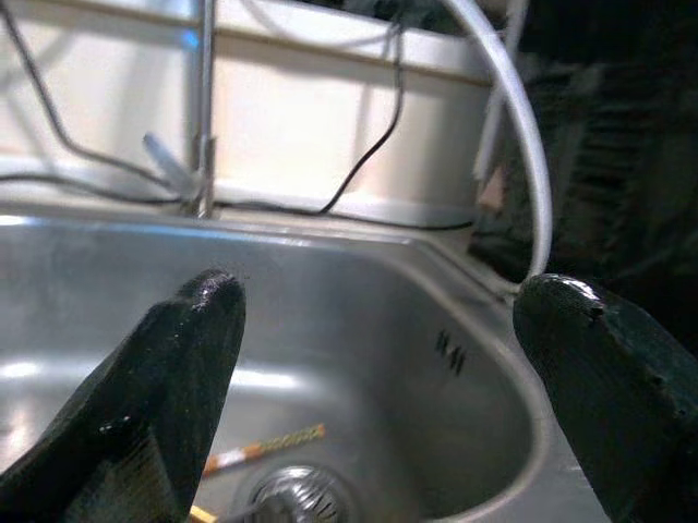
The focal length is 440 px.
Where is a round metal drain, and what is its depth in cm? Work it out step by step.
Pixel: (313, 496)
Endpoints: (254, 494), (346, 494)
Span in pixels = 346 - 254 = 92 px
Physical span: about 8.2 cm
Depth = focal length * physical span / span in pixels = 440 * 8.2 / 92 = 39.2 cm
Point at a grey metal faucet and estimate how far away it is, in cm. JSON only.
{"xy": [192, 184], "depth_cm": 46.1}
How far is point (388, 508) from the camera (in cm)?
38.3
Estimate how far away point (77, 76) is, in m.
0.496
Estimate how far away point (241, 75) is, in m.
0.527
